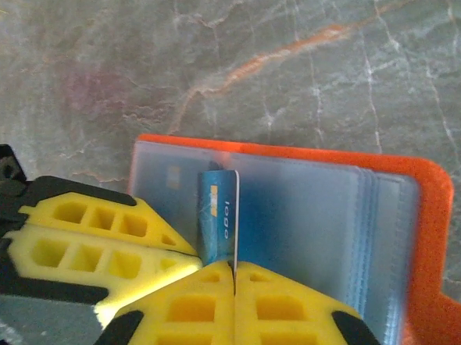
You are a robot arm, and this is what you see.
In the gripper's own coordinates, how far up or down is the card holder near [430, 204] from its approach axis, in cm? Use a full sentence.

In the wrist camera image, the vertical offset of the card holder near [430, 204] from the gripper's pointing line is 2.4 cm up.

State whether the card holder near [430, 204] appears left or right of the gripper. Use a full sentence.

Relative to my fingers, the card holder near [430, 204] is on my right.

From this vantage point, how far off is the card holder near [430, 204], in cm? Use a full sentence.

The estimated depth of the card holder near [430, 204] from the camera is 8.7 cm.

